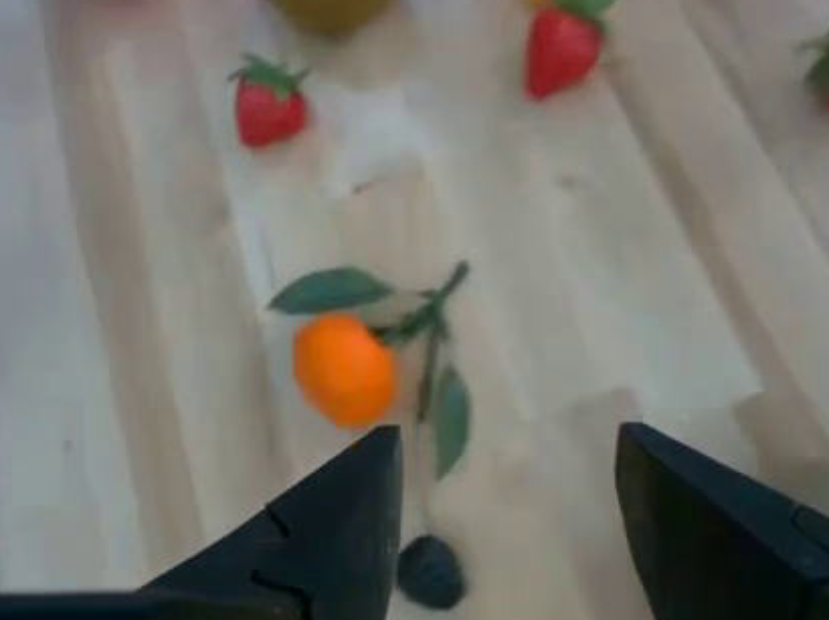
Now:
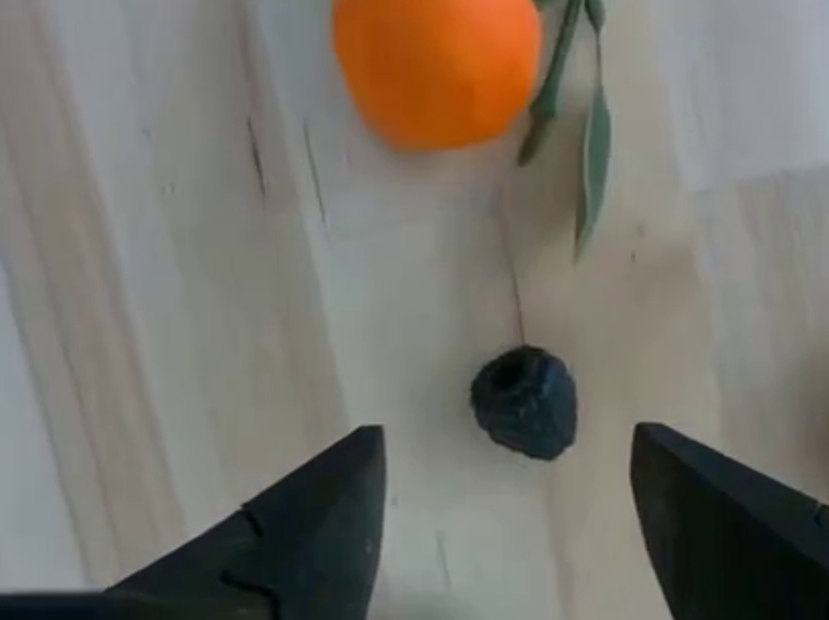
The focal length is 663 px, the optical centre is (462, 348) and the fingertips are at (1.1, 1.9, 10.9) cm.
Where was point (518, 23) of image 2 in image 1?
[373, 359]
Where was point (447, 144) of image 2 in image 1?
[358, 421]
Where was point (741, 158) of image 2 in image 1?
[554, 396]
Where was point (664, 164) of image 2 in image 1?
[505, 409]
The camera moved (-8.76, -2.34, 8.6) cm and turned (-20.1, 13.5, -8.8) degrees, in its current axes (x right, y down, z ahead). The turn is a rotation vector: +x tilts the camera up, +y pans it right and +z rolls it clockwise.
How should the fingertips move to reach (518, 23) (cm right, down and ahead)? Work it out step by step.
Same point in image 1: (373, 359)
Lens distortion: small
With the camera's turn undone = (373, 359) rotated by (20.1, -13.5, 8.8) degrees = (212, 81)
Shift in x = 212 − 518 = -306 px
Pixels from centre = 212 − 462 = -250 px
Depth = (focal length × move right − pixels from centre × move ahead) ÷ shift = (663 × (-8.76) − (-250) × 8.6) ÷ (-306) = (-5807.88 − (-2150)) ÷ (-306) = -3657.88 ÷ (-306) = 12.0 cm
Right of the camera = (x − centre x) × depth ÷ focal length = (518 − 462) × 12.0 ÷ 663 = 1.0 cm
Down from the camera = (y − centre y) × depth ÷ focal length = (23 − 348) × 12.0 ÷ 663 = -5.9 cm
Offset = (right, down, depth) − fingertips = (1.0, -5.9, 12.0) − (1.1, 1.9, 10.9) = (-0.1, -7.8, 1.1) cm
Between the fingers? no
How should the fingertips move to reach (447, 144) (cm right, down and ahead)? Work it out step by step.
Same point in image 1: (358, 421)
Lens distortion: small
With the camera's turn undone = (358, 421) rotated by (20.1, -13.5, 8.8) degrees = (190, 150)
Shift in x = 190 − 447 = -257 px
Pixels from centre = 190 − 462 = -272 px
Depth = (focal length × move right − pixels from centre × move ahead) ÷ shift = (663 × (-8.76) − (-272) × 8.6) ÷ (-257) = (-5807.88 − (-2339.2)) ÷ (-257) = -3468.68 ÷ (-257) = 13.5 cm
Right of the camera = (x − centre x) × depth ÷ focal length = (447 − 462) × 13.5 ÷ 663 = -0.3 cm
Down from the camera = (y − centre y) × depth ÷ focal length = (144 − 348) × 13.5 ÷ 663 = -4.2 cm
Offset = (right, down, depth) − fingertips = (-0.3, -4.2, 13.5) − (1.1, 1.9, 10.9) = (-1.4, -6.1, 2.6) cm
Between the fingers? no
